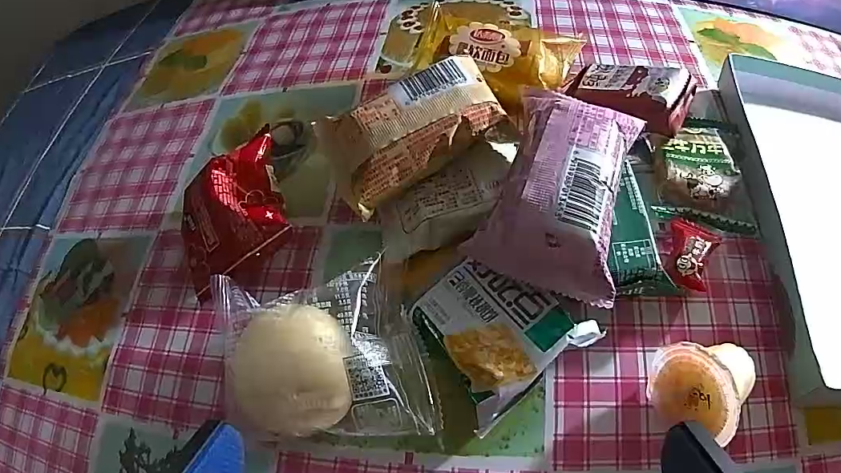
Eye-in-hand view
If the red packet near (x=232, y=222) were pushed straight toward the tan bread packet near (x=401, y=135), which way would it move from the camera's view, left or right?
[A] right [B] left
[A]
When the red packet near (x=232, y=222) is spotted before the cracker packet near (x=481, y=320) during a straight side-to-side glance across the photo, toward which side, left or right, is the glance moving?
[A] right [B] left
[A]
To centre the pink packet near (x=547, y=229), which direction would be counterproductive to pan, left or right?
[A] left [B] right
[A]
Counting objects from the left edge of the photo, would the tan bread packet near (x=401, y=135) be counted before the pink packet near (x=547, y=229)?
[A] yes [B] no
[A]
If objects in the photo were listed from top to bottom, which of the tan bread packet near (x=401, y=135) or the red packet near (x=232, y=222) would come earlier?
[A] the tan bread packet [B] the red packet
[A]
